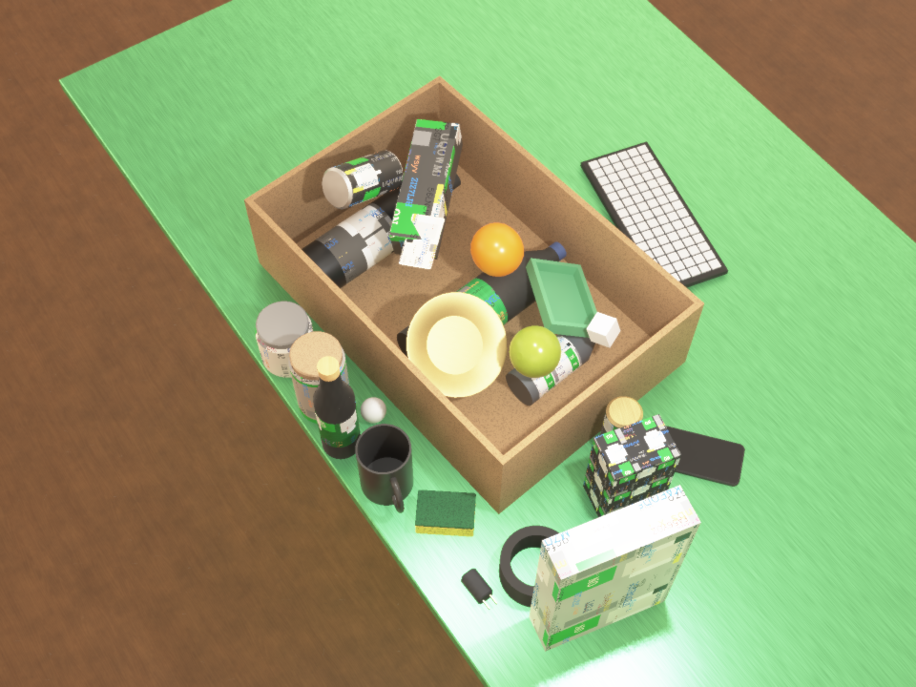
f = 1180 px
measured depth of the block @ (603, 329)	5.8ft
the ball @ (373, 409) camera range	5.9ft
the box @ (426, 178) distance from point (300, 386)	1.3ft
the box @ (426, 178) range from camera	6.2ft
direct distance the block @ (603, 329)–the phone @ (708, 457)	0.8ft
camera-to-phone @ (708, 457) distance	5.9ft
